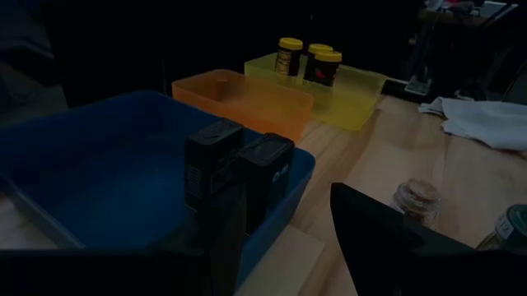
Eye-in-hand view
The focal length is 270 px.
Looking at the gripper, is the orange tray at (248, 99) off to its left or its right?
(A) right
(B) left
(B)
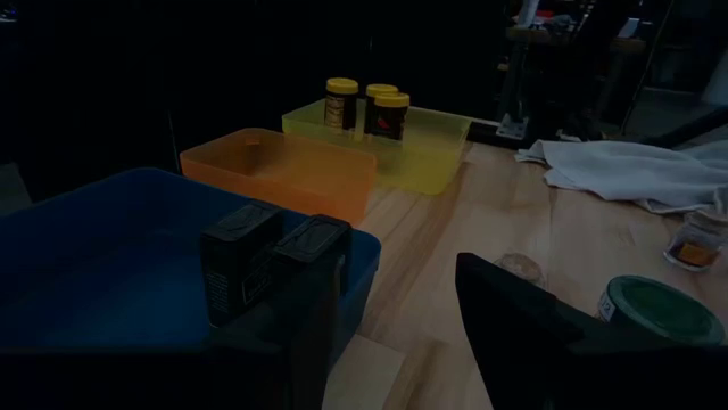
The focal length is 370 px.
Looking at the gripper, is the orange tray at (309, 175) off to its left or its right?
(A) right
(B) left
(B)
